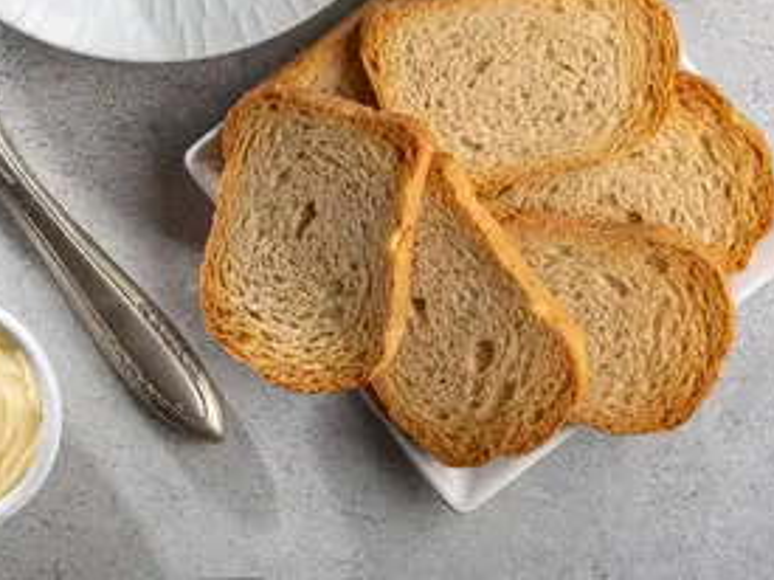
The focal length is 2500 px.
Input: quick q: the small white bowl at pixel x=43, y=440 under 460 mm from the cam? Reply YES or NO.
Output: NO
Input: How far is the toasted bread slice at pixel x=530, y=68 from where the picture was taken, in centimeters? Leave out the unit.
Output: 64.3
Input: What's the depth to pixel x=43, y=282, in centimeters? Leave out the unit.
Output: 66.6
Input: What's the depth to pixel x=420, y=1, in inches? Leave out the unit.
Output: 25.1
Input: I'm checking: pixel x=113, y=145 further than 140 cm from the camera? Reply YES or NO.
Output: NO
